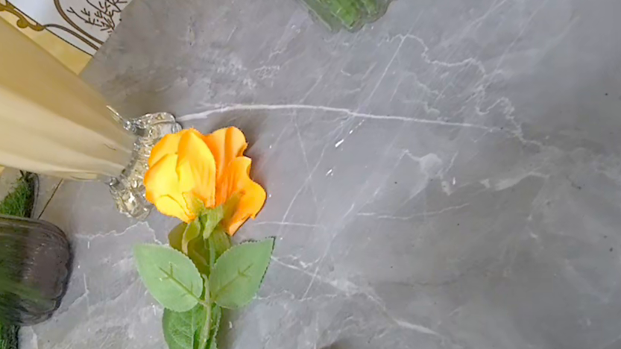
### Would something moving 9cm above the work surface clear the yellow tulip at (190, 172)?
yes

